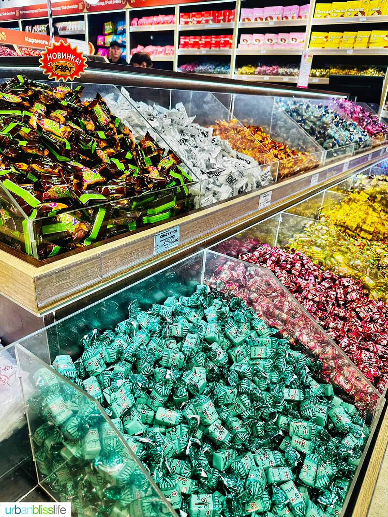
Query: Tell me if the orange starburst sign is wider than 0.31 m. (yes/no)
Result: no
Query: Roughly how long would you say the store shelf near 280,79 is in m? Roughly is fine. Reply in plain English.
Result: About 0.9 m, I think.
